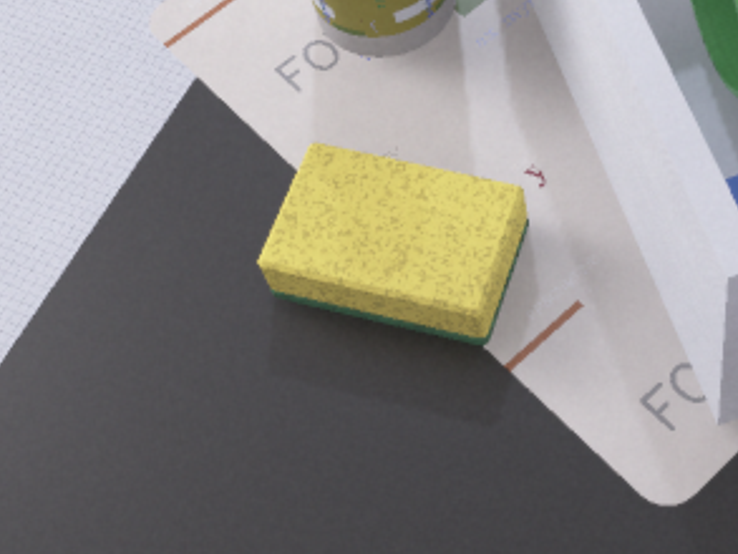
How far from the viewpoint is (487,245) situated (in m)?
0.600

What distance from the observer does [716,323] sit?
0.516 m

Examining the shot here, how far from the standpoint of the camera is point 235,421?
2.020ft

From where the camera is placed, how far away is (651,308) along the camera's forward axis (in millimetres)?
607

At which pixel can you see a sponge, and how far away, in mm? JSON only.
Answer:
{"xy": [396, 243], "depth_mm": 608}

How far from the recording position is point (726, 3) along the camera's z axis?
653 millimetres

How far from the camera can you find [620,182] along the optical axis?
61.3cm
